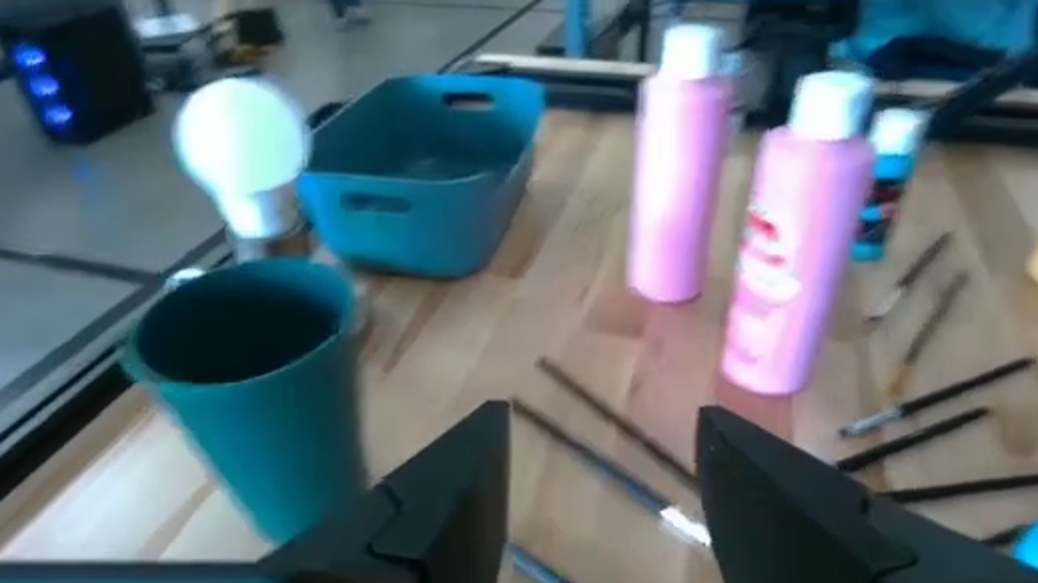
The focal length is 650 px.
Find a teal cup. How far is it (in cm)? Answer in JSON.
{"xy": [239, 353], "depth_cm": 28.2}
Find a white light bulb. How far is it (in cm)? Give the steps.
Position in the image: (239, 137)
Edges: (241, 79), (241, 235)
Apparent size = 235 - 79 = 156 px
Actual size ≈ 7.6 cm
Depth = focal length × actual size / apparent size = 650 × 7.6 / 156 = 31.7 cm
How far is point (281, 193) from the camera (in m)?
0.326
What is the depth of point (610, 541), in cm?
28.3
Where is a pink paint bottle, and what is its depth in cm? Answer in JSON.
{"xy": [814, 169], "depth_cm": 27.3}
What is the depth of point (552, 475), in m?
0.313
